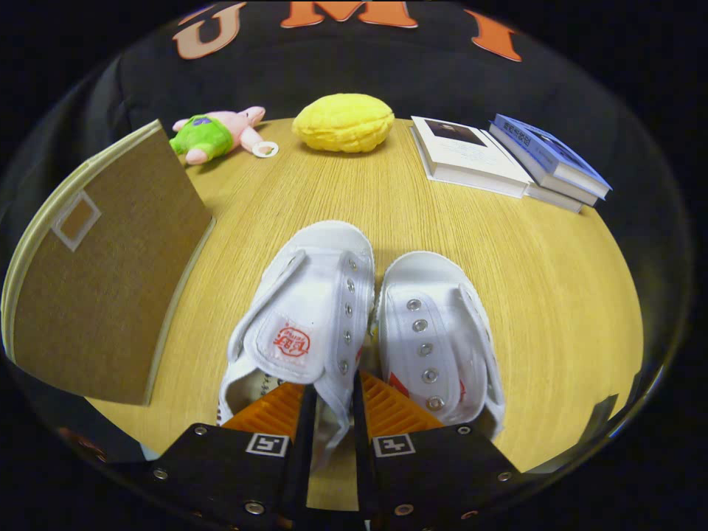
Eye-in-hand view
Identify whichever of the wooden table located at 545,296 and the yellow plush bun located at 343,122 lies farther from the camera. My answer is the yellow plush bun.
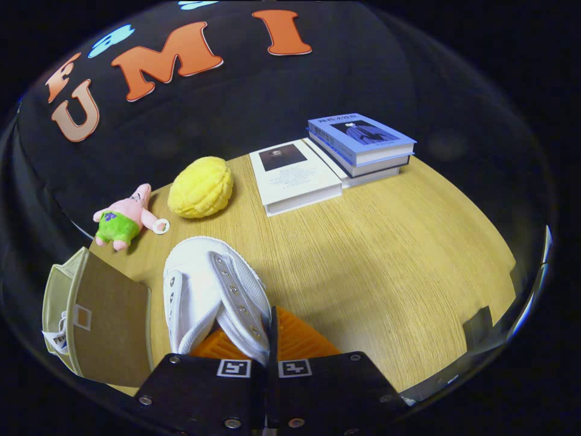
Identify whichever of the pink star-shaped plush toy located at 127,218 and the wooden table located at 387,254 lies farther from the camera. My answer is the pink star-shaped plush toy.
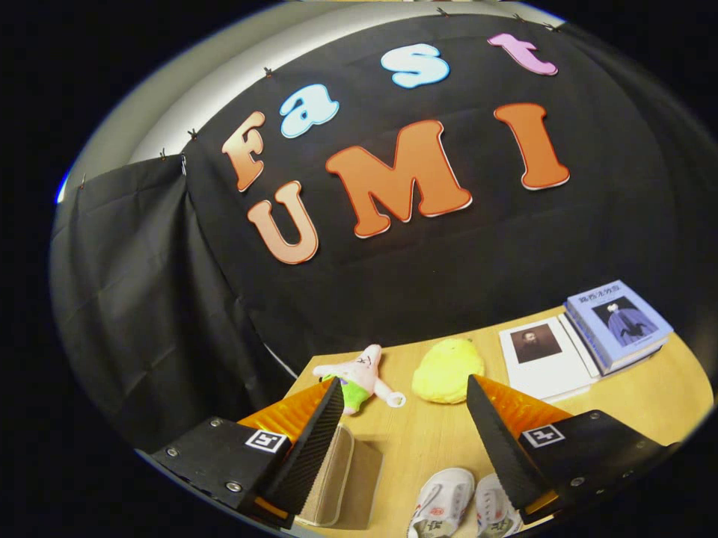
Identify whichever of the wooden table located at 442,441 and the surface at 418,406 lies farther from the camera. My answer is the surface at 418,406.
